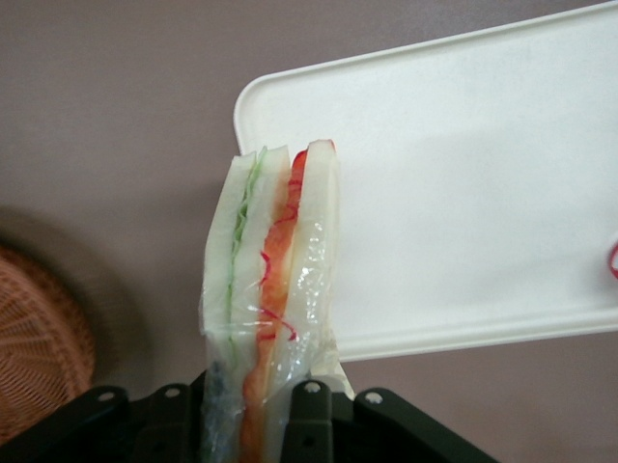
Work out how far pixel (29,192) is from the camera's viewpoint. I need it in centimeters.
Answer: about 34.8 cm
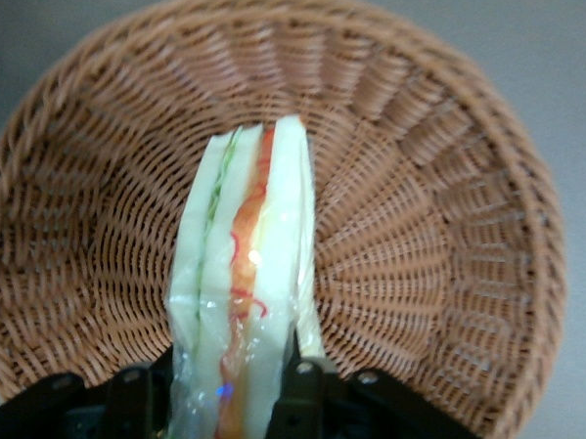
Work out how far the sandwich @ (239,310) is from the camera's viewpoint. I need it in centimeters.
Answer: about 13.6 cm
